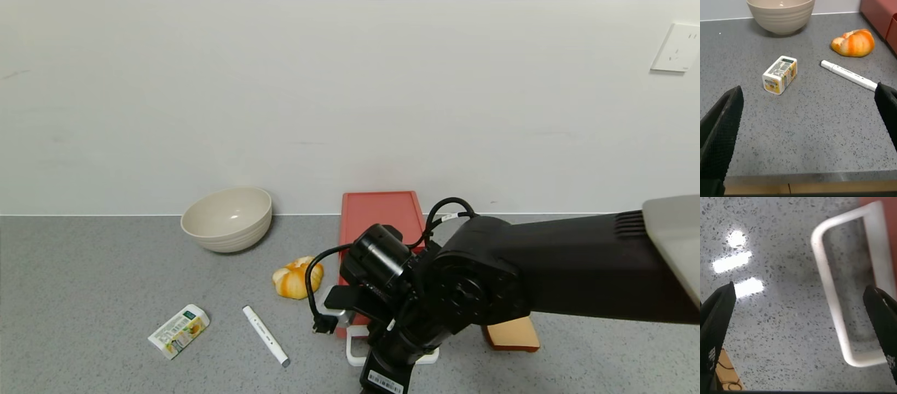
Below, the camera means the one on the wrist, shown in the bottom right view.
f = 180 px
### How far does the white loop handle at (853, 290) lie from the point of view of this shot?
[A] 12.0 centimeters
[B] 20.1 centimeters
[B]

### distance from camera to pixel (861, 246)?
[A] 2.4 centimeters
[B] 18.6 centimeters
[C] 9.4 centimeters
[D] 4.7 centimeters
[B]

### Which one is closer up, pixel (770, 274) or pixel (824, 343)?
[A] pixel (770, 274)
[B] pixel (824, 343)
[A]

